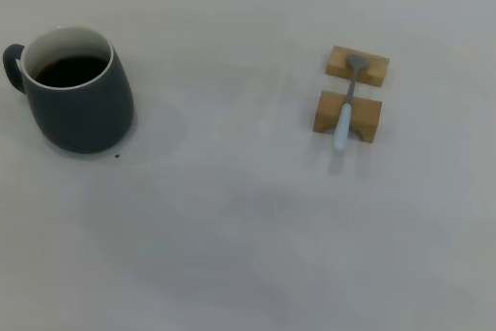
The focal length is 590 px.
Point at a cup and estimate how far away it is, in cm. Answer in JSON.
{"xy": [85, 116], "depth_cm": 51.9}
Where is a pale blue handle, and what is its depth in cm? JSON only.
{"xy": [340, 135], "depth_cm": 53.5}
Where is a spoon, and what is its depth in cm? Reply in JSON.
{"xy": [356, 62], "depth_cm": 60.1}
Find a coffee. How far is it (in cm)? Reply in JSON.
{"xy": [70, 72], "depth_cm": 55.4}
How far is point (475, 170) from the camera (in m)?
0.564
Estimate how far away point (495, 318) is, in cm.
49.6
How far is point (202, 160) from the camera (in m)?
0.560
